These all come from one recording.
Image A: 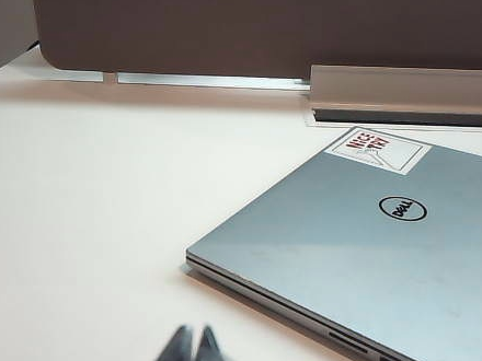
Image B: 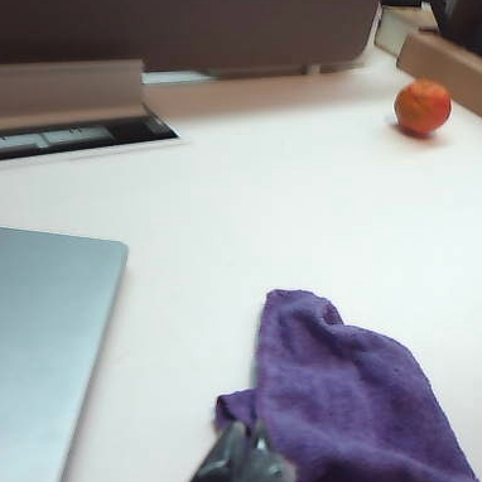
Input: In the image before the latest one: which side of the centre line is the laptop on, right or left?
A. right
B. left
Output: A
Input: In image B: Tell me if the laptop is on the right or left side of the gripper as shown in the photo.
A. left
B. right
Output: A
